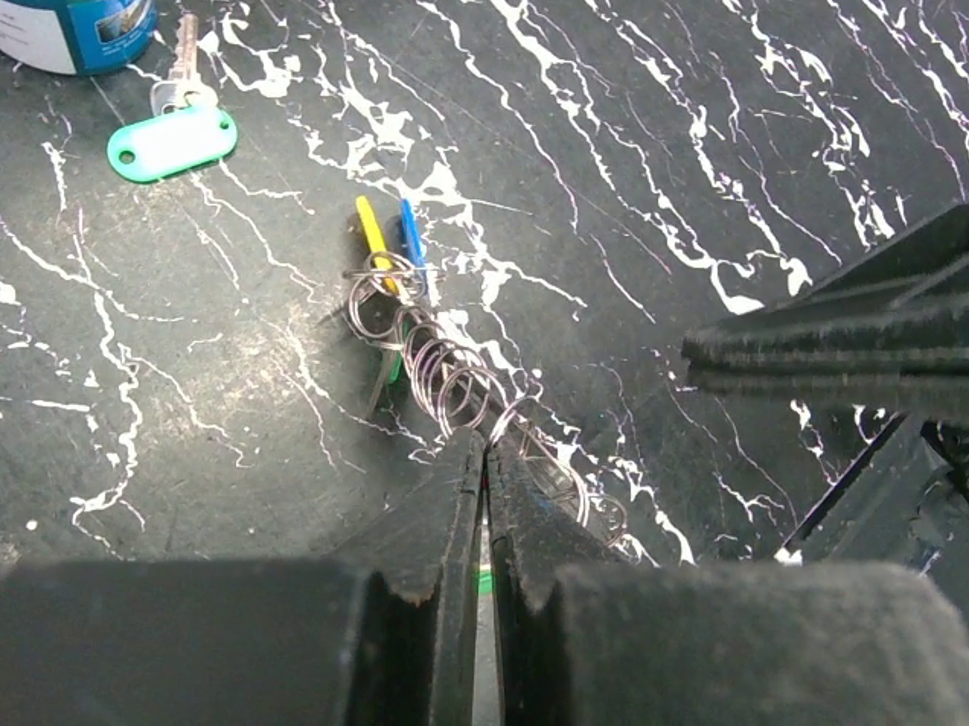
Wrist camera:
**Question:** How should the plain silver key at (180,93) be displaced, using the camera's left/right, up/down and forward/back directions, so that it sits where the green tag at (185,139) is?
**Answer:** right: 0.005 meters / down: 0.021 meters / back: 0.005 meters

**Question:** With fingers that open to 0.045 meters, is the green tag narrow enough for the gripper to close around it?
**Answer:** yes

